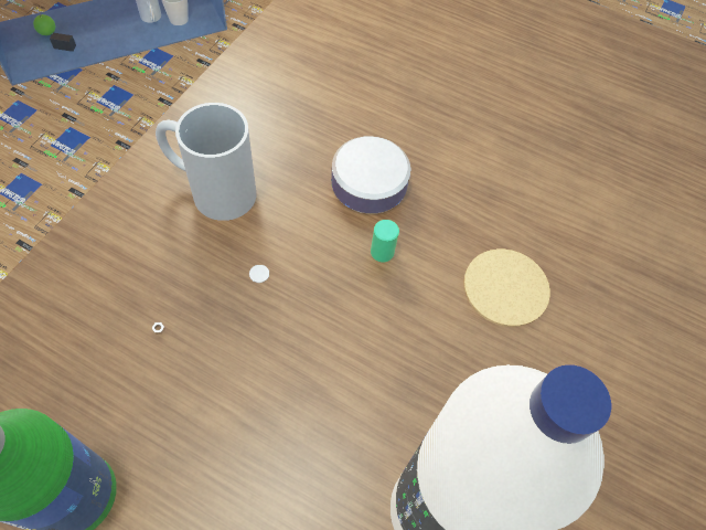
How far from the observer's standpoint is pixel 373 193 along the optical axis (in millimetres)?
650

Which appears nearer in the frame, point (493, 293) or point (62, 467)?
point (62, 467)

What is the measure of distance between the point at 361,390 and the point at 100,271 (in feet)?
0.938

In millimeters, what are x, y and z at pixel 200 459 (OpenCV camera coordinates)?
(-132, 169, 542)

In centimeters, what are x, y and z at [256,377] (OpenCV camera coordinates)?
(-9.0, 10.4, 58.2)

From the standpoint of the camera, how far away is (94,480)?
1.547 feet

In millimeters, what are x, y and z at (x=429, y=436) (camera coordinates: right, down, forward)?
(45, 101, 368)

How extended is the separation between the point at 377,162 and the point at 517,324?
222 millimetres

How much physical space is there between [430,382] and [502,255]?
0.163m

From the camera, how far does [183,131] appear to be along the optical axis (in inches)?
23.76

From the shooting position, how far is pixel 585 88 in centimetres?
79.3

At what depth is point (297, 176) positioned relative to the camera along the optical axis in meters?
0.699

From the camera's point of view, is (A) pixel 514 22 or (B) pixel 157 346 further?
(A) pixel 514 22

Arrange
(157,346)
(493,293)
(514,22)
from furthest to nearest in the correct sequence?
(514,22)
(493,293)
(157,346)

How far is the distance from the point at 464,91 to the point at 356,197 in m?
0.235

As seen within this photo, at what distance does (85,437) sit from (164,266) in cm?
17.8

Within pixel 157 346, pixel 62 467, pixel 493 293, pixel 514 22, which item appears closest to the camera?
pixel 62 467

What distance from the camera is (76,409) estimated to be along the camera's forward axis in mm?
557

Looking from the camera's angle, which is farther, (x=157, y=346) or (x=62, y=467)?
(x=157, y=346)

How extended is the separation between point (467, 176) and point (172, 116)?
0.349 metres

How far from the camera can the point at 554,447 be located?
0.904ft

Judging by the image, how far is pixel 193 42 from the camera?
2.009 metres

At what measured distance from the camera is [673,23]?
219.6 centimetres
